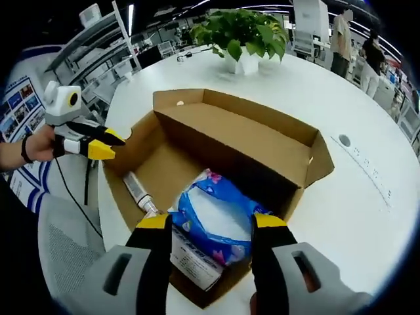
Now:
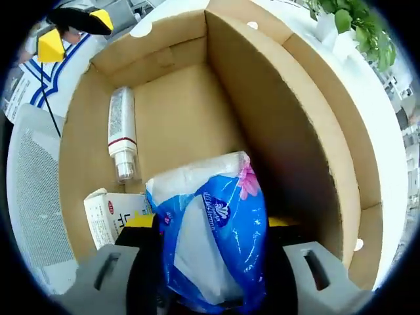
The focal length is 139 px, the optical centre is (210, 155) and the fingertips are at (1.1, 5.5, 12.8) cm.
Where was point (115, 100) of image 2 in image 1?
[127, 179]
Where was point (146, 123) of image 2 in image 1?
[152, 185]
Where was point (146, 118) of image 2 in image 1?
[151, 183]
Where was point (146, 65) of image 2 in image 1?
[137, 154]
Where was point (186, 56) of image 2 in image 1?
[156, 140]
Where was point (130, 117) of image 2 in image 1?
[141, 184]
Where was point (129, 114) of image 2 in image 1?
[140, 183]
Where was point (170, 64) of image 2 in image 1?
[150, 148]
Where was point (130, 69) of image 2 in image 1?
[128, 159]
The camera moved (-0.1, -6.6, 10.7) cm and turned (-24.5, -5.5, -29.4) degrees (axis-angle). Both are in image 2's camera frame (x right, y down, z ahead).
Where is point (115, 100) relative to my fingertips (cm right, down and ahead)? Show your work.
Same point in image 1: (127, 179)
Lens distortion: too large to triangulate
Depth ≈ 13.3 cm
Right of the camera ≈ -11.9 cm
Down from the camera ≈ -6.9 cm
From the fingertips = (right, down, depth) - fingertips = (-11.9, -6.9, 13.3) - (1.1, 5.5, 12.8) = (-13.0, -12.4, 0.5) cm
Between the fingers? no
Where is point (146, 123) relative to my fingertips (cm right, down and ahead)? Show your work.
Same point in image 1: (152, 185)
Lens distortion: small
Without the rotation = (152, 185) rotated by (24.5, 5.5, 29.4) degrees = (173, 98)
Disparity in x = 173 - 146 = 27 px
Pixels from centre = 173 - 210 = -37 px
Depth = (focal length * move right - pixels from centre * move ahead) / disparity = (139 * (-0.1) - (-37) * 10.7) / 27 = (-13.9 - (-395.9)) / 27 = 382 / 27 = 14.1 cm
Right of the camera ≈ -7.2 cm
Down from the camera ≈ -3.6 cm
From the fingertips = (right, down, depth) - fingertips = (-7.2, -3.6, 14.1) - (1.1, 5.5, 12.8) = (-8.3, -9.1, 1.3) cm
Between the fingers? no
